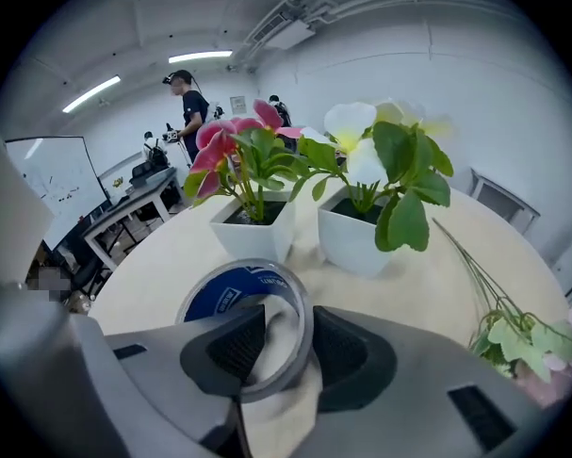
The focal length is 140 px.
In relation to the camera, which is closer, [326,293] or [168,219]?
[326,293]

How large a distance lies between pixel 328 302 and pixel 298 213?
17.7 centimetres

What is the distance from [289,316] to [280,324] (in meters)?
0.012

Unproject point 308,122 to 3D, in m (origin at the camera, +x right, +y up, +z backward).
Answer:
(0.513, 2.473, -2.864)

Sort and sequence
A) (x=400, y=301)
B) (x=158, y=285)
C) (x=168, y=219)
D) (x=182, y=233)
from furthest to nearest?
(x=168, y=219)
(x=182, y=233)
(x=158, y=285)
(x=400, y=301)

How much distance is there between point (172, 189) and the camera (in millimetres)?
1712

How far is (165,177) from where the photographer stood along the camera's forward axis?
119.3cm

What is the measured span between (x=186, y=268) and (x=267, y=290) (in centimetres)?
14.1

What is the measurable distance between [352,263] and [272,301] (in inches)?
3.72

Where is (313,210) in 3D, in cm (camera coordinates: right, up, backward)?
(5.4, 3.6, -27.7)

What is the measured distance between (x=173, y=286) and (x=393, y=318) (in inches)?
10.45

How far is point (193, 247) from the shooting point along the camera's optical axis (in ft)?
0.743

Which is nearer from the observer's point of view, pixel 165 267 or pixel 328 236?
pixel 328 236

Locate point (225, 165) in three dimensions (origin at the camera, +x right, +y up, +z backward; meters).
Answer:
(-0.057, 0.061, -0.125)

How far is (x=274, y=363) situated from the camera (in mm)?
90

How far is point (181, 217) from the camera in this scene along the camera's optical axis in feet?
1.118

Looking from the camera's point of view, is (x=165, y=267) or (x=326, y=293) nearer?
(x=326, y=293)

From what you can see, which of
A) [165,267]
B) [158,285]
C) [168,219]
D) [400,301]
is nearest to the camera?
[400,301]

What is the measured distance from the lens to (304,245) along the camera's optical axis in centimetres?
20.0

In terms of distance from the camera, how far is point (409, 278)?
0.424 ft

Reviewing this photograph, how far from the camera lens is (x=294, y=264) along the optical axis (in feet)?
0.573

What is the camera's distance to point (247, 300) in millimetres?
141
